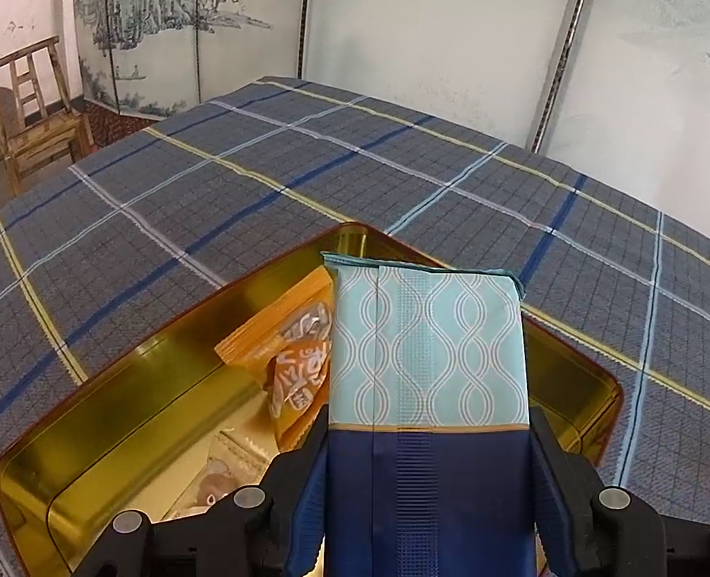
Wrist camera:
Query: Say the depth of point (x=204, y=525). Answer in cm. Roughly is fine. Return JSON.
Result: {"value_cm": 7}
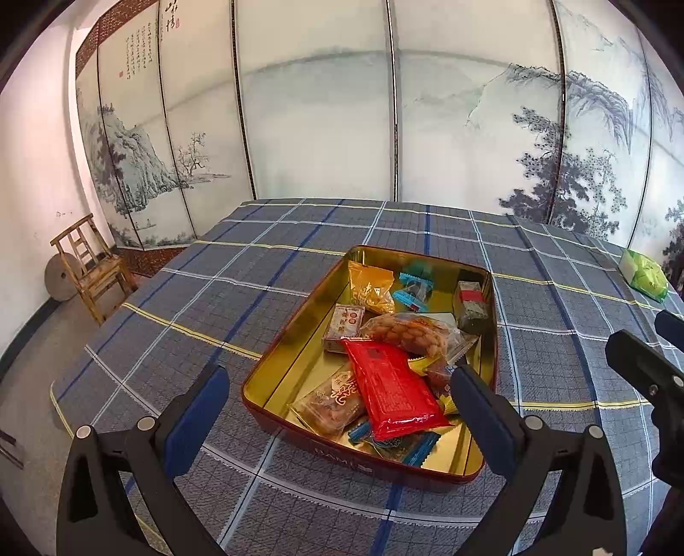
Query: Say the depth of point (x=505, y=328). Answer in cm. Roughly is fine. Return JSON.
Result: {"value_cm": 27}
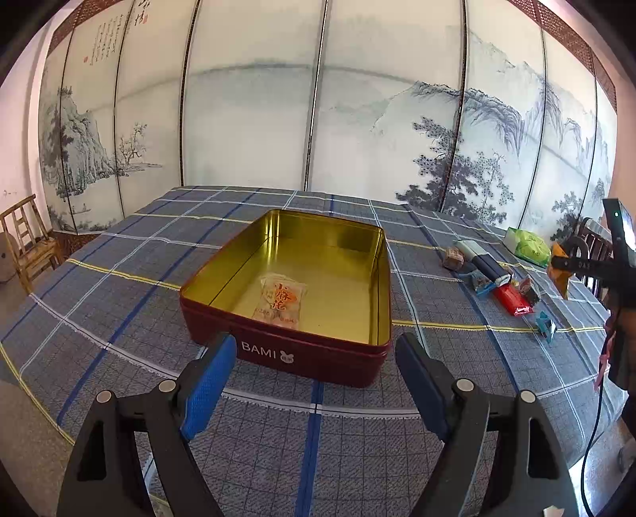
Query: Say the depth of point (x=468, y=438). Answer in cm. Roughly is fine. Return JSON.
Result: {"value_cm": 5}
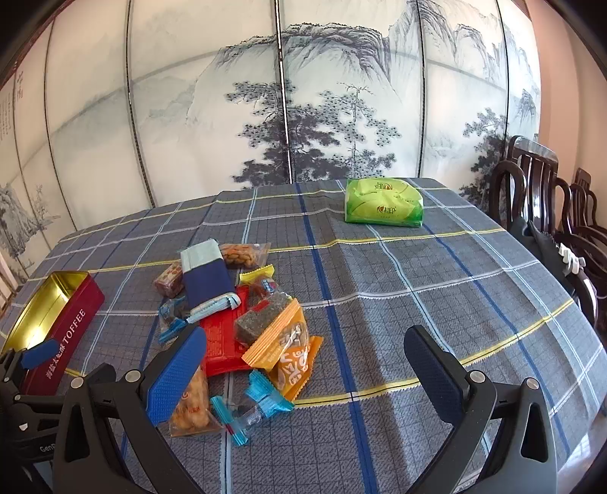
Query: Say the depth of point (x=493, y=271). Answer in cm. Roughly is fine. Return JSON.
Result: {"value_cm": 27}
